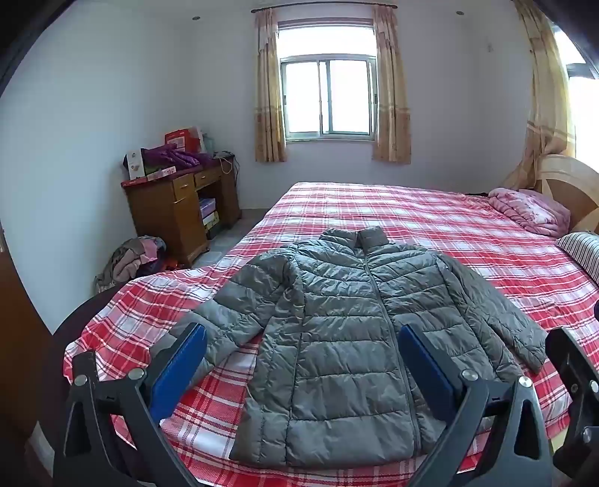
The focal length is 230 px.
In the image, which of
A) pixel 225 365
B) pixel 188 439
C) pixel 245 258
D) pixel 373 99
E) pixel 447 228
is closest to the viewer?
pixel 188 439

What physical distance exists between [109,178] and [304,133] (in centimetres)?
200.5

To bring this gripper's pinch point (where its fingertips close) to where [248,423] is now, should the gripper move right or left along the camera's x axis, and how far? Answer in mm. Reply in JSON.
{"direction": "left", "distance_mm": 74}

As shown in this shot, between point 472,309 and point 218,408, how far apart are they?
535 millimetres

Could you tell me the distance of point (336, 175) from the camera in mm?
2373

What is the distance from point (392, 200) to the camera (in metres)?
1.211

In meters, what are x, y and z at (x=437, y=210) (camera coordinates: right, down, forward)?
(0.742, -0.259, 1.083)

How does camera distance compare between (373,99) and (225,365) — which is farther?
(373,99)

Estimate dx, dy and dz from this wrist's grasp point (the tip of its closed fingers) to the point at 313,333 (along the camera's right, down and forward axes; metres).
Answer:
(0.022, 0.101, 0.273)

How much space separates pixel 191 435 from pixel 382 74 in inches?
108.17

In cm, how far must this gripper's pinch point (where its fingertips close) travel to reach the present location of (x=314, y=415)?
24.4

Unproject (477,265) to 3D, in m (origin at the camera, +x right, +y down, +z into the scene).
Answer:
(0.583, 0.022, 0.602)

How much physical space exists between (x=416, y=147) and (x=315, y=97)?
120.4 cm

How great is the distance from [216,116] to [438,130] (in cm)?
249.4

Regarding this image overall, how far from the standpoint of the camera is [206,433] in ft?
0.836

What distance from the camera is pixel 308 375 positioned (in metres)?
0.339

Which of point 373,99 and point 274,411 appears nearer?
point 274,411

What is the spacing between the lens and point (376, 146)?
6.948ft

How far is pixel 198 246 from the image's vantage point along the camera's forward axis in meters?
1.909

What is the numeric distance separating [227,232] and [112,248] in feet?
3.991

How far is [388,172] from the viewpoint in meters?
2.245

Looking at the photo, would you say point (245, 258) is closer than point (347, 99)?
Yes

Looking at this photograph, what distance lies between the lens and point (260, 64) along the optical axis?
5.836ft

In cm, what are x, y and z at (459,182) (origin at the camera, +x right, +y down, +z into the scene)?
(180.4, -85.9, 208.7)

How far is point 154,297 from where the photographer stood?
51.6 centimetres

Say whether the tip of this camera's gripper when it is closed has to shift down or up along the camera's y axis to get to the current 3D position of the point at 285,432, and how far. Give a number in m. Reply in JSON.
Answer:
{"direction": "down", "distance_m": 0.206}

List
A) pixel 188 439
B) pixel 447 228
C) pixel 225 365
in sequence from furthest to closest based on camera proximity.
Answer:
pixel 447 228 → pixel 225 365 → pixel 188 439
